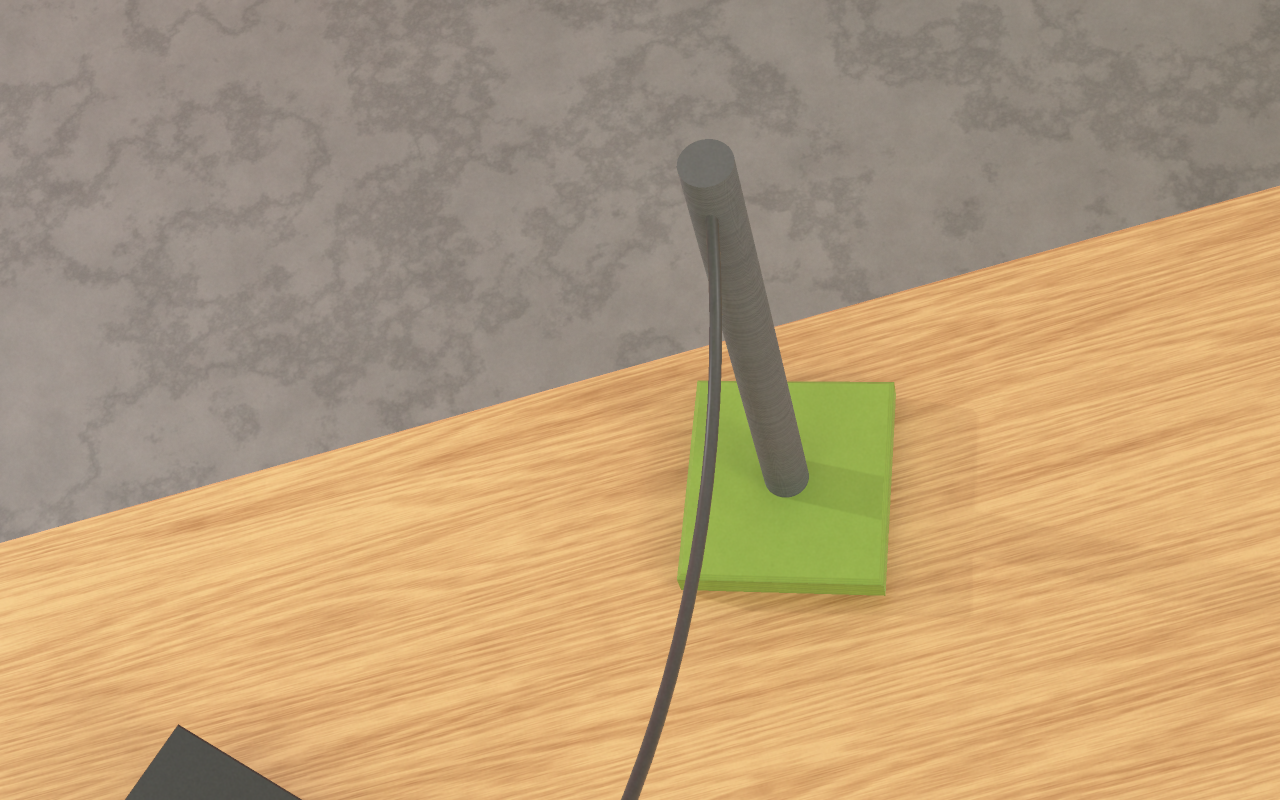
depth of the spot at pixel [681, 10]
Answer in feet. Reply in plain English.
The spot at pixel [681, 10] has a depth from the camera of 6.6 ft.

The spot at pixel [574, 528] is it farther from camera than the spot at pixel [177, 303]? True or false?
false

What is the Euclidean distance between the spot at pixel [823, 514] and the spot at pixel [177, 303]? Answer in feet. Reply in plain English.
The real-world distance between the spot at pixel [823, 514] and the spot at pixel [177, 303] is approximately 4.0 ft.

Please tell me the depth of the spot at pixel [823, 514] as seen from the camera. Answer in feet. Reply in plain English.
From the lens, the spot at pixel [823, 514] is about 2.8 ft away.

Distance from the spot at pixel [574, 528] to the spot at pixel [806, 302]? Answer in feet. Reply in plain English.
A string stretched from the spot at pixel [806, 302] to the spot at pixel [574, 528] would measure 3.2 ft.

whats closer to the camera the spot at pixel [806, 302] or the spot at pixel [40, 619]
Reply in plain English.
Comparing the spot at pixel [806, 302] with the spot at pixel [40, 619], the nearer to the camera is the spot at pixel [40, 619].

